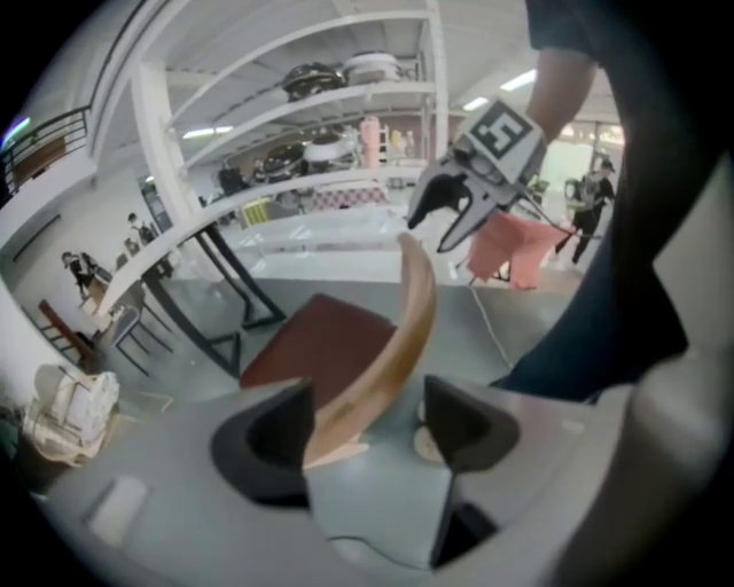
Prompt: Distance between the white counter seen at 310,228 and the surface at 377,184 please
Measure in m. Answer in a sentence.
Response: The segment joining the white counter seen at 310,228 and the surface at 377,184 has a length of 1.07 m.

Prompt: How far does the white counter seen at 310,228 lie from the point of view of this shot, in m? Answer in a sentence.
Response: The z-distance from the camera to the white counter seen at 310,228 is 1.28 m.

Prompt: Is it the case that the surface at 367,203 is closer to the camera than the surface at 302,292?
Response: nope

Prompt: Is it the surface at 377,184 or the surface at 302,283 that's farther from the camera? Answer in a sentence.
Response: Between the surface at 377,184 and the surface at 302,283, the more distant from the lens is the surface at 377,184.

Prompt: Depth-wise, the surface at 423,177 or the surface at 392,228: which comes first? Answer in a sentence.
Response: For the surface at 423,177 versus the surface at 392,228, closer to the camera is the surface at 423,177.

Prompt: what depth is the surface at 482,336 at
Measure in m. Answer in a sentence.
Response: The depth of the surface at 482,336 is 0.84 m.

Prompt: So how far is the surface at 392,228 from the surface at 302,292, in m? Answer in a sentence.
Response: The surface at 392,228 and the surface at 302,292 are 0.81 m apart.

